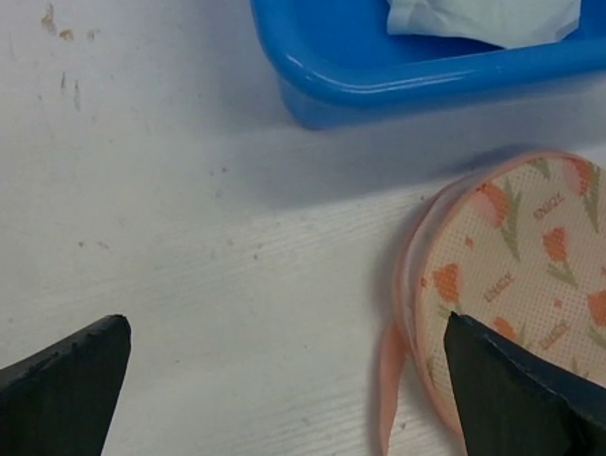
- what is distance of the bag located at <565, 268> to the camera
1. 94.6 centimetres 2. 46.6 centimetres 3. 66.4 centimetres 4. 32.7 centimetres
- 4. 32.7 centimetres
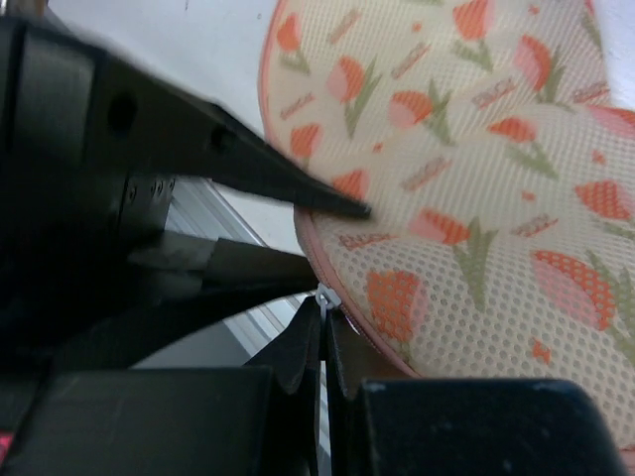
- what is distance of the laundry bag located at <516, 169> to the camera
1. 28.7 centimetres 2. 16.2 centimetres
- 2. 16.2 centimetres
